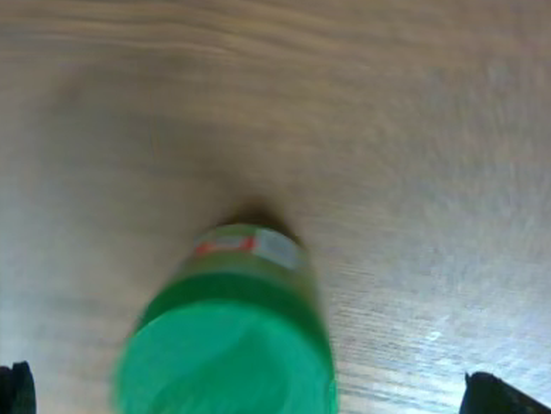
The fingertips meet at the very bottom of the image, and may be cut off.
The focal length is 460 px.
Question: tool tip to the green lid, distance please
(in centimetres) Reply in plain English.
Answer: The distance from the fingertips to the green lid is 3.2cm.

